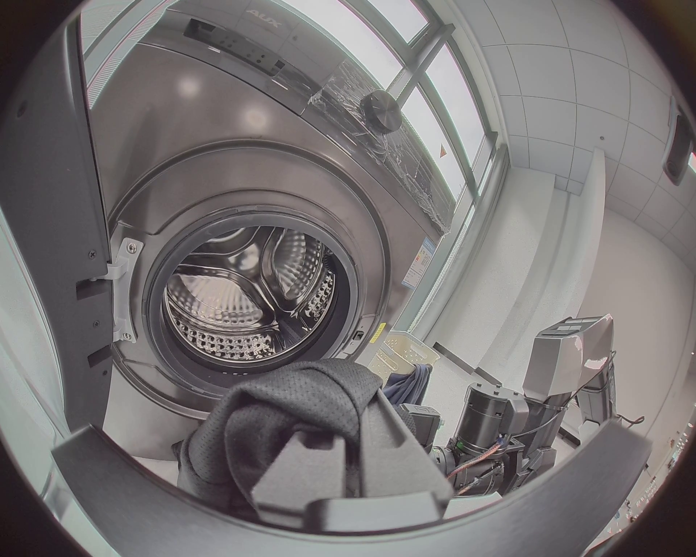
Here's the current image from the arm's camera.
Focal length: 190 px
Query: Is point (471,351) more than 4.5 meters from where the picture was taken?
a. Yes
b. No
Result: b. No
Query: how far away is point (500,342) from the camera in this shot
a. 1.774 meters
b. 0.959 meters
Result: a. 1.774 meters
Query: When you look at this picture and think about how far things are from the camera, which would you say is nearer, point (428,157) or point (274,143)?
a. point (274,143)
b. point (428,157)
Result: a. point (274,143)
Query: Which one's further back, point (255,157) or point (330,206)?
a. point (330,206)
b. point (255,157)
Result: a. point (330,206)
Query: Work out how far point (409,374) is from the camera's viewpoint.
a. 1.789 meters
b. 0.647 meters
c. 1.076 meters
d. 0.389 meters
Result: b. 0.647 meters
